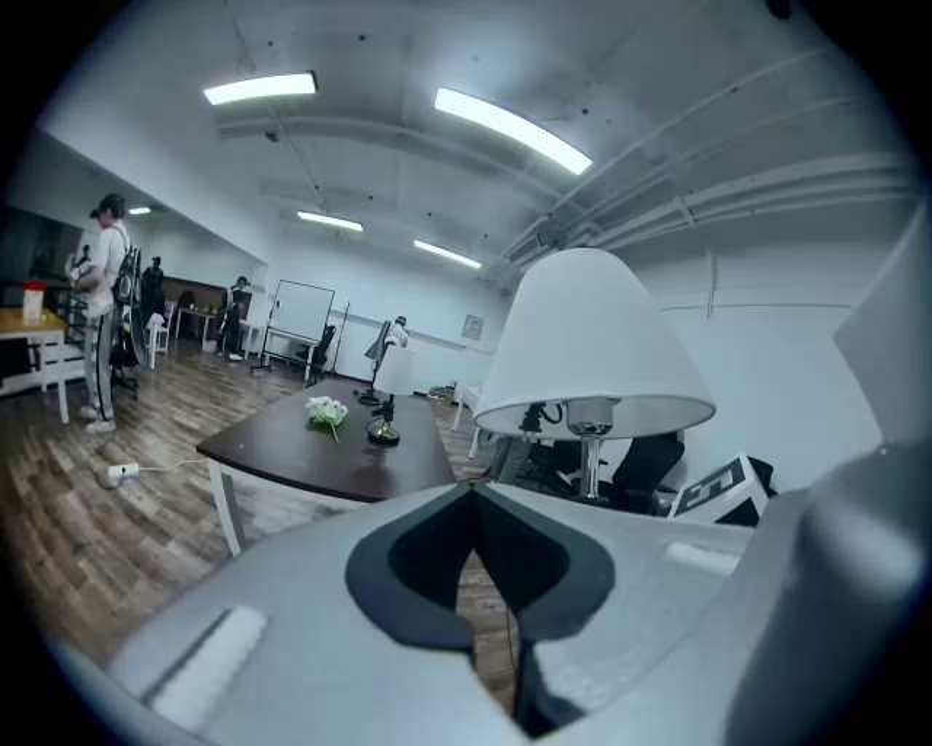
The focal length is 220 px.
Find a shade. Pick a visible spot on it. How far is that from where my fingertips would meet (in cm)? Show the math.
Where the fingertips would meet: pixel (483, 476), depth ≈ 11.0 cm
Shade: pixel (396, 372), depth ≈ 77.3 cm
Ahead = object depth - fingertip depth = 77.3 - 11.0 = 66.3 cm
Right of the fingertips ≈ -26.6 cm
Down from the fingertips ≈ -6.4 cm
Total distance = sqrt(ahead^2 + right^2 + down^2) = sqrt(66.3^2 + (-26.6)^2 + (-6.4)^2) = 71.7 cm
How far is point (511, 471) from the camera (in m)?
1.826
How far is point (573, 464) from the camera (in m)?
1.880
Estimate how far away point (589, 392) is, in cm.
11.6
